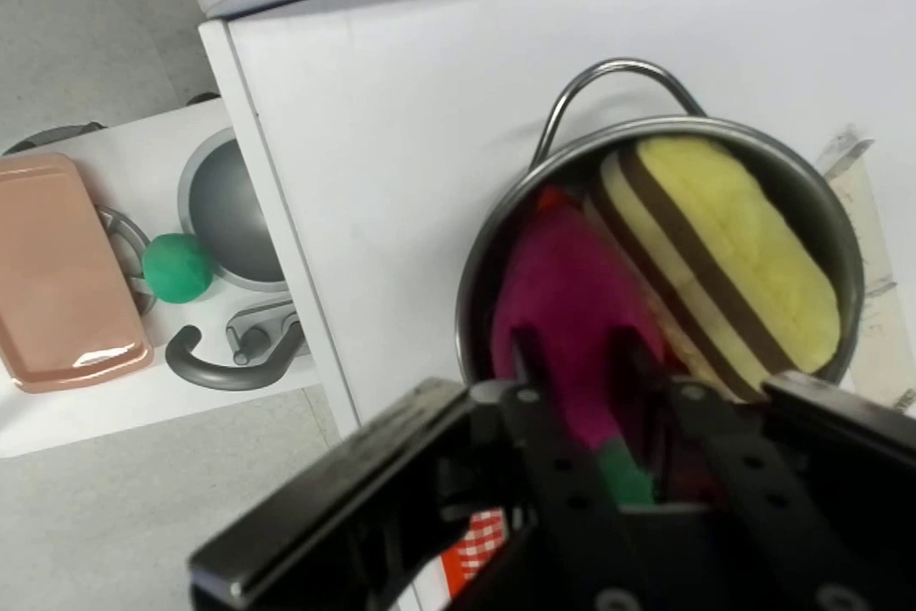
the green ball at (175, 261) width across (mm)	59
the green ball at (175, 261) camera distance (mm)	581
